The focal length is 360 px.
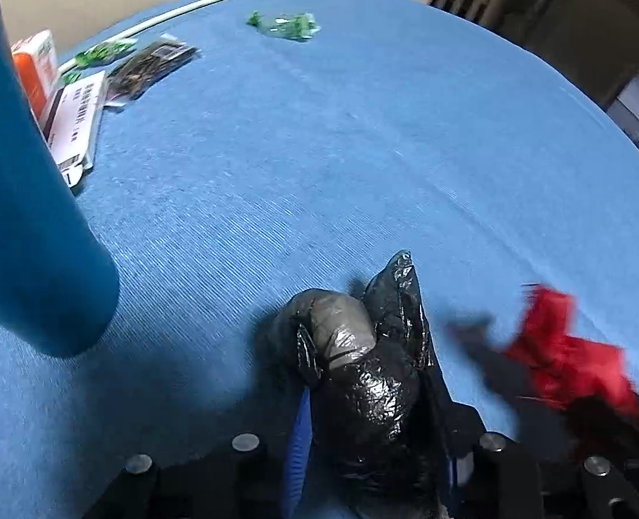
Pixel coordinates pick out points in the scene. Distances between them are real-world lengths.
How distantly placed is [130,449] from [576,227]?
320 millimetres

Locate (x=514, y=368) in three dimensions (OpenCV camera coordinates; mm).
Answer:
(101, 56, 161)

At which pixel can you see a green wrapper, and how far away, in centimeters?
(283, 26), 30.6 centimeters

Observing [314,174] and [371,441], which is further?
[314,174]

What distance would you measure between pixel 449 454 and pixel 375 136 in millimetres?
207

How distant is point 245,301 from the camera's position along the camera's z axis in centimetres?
16.0

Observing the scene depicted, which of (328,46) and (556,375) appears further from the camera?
(328,46)

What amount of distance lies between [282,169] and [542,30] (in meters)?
1.76

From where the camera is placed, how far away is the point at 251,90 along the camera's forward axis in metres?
0.24

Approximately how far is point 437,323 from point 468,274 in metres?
0.04

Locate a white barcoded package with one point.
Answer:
(77, 119)

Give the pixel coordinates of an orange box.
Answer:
[36, 67]

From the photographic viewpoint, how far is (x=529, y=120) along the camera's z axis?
0.29 meters

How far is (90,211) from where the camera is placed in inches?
6.86

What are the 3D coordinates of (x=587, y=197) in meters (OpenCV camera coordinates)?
(0.237, -0.061, 0.252)

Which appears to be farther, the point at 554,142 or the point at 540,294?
the point at 554,142

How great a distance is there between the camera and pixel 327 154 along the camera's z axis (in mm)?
215

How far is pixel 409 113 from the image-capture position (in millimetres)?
255

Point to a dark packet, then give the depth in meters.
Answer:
[150, 67], 0.243 meters

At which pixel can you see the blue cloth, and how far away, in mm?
[364, 148], 223 mm

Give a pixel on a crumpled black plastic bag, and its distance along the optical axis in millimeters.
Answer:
(364, 368), 104 millimeters

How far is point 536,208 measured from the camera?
0.745ft

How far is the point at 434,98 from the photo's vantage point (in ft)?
0.90
